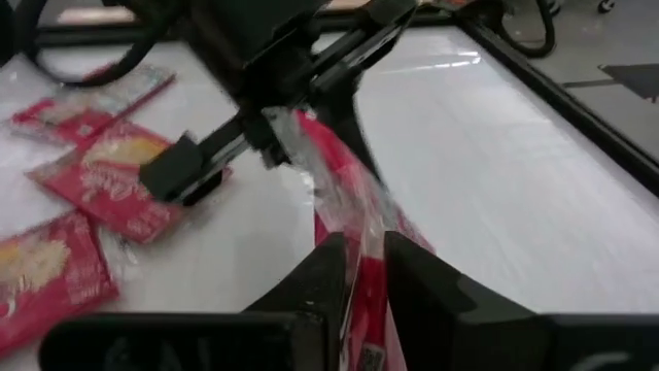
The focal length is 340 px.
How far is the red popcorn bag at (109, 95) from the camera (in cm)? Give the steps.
Actual size ≈ 16.8 cm
Endpoints: (34, 135), (162, 68)
Size in pixels = √((162 - 34)² + (135 - 68)²) = 144 px
Distance from the camera = focal length × actual size / size in pixels = 340 × 16.8 / 144 = 39.7 cm
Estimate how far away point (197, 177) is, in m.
0.17
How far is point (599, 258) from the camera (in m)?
0.27
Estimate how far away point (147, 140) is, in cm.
33.9
